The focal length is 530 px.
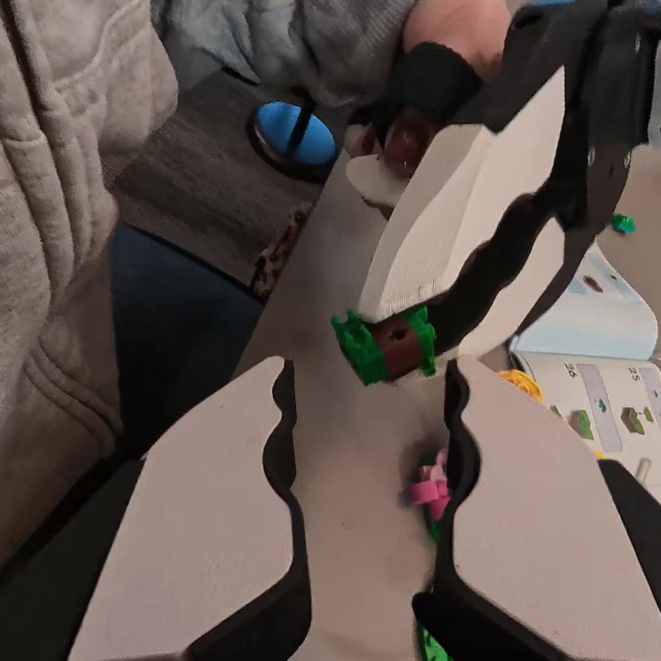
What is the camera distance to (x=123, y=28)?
0.512 feet

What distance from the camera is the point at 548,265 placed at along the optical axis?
18.3 cm

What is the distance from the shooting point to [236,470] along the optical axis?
0.09 meters

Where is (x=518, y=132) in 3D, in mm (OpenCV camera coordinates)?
(51, -51, 146)

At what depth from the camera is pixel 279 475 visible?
0.322 ft

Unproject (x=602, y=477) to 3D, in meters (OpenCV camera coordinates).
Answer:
(0.046, 0.025, 0.083)

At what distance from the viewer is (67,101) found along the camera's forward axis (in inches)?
5.14

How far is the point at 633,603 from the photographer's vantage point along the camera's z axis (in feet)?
0.20

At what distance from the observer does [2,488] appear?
0.658ft

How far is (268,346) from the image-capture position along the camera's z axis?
23.5cm

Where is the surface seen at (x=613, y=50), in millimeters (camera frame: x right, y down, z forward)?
(88, -83, 168)

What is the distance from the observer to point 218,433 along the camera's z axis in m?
0.10
